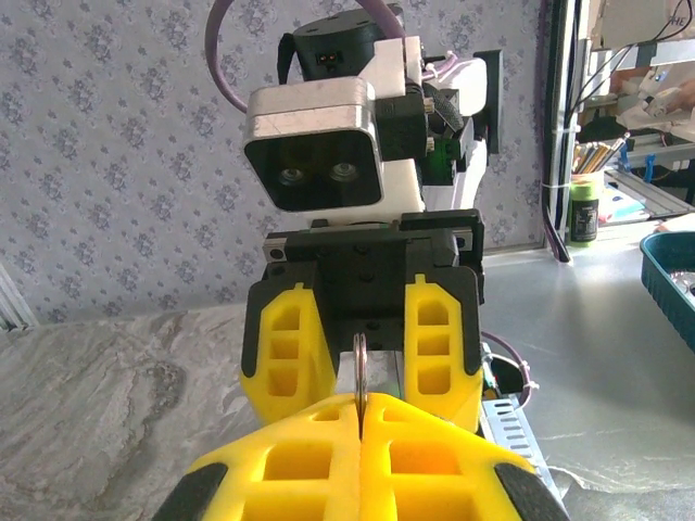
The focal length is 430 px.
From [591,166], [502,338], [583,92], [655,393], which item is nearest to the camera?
[655,393]

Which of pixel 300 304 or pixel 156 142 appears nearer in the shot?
pixel 300 304

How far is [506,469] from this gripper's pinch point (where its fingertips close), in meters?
0.038

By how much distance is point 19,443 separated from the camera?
52.3cm

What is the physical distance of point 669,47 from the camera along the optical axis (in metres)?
0.581

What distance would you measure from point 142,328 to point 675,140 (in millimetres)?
1294

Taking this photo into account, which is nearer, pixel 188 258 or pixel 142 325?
pixel 142 325

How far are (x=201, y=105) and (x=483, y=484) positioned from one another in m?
0.704

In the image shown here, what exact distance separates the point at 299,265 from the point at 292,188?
0.126 feet

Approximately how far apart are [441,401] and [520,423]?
1.226 feet

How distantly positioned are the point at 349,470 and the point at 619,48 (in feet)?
2.357

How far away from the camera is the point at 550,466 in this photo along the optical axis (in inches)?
15.88

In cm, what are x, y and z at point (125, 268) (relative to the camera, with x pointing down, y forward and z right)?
(1.4, 79.4, -42.7)

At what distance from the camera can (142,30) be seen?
606 mm

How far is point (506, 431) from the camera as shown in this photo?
0.444 metres

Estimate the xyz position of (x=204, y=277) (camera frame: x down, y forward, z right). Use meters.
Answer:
(0.030, 0.804, -0.280)

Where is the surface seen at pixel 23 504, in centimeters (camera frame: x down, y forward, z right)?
(25.7, 44.8, -34.9)

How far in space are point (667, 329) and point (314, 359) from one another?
22.03 inches

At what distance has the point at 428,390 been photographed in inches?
5.58

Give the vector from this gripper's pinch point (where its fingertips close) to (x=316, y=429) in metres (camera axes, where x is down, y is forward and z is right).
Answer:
(-0.006, -0.018, -0.008)

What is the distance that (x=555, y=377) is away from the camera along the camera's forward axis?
1.624 feet

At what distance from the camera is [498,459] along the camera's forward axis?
0.210 feet

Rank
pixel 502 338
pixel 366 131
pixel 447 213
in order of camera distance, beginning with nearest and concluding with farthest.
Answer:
pixel 366 131 → pixel 447 213 → pixel 502 338

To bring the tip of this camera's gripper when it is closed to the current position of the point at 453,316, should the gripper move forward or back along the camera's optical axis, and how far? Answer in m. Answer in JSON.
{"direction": "forward", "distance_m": 0.054}

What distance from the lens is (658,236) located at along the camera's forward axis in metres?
0.594

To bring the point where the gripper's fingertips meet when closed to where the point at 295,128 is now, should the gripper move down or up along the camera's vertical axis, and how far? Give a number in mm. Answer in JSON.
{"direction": "up", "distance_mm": 74}

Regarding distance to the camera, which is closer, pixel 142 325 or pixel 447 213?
pixel 447 213
